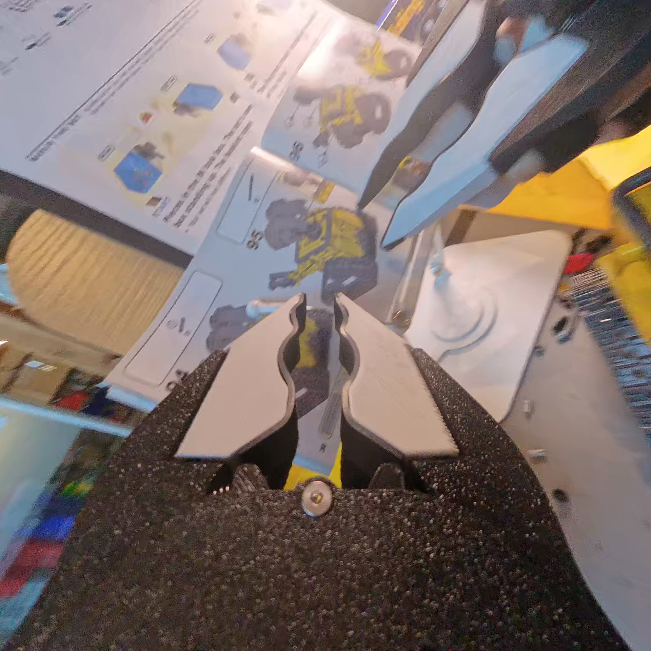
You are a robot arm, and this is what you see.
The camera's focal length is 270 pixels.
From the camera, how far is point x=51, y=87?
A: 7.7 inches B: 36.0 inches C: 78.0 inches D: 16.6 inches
A: 7.7 inches
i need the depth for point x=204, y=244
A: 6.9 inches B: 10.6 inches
A: 6.9 inches
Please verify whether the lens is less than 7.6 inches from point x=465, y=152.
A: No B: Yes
B: Yes
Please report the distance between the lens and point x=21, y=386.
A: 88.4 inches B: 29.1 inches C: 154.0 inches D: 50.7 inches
C: 154.0 inches
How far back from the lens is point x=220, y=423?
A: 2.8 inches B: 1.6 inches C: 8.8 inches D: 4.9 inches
A: 2.8 inches
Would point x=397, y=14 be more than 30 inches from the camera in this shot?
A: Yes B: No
B: No
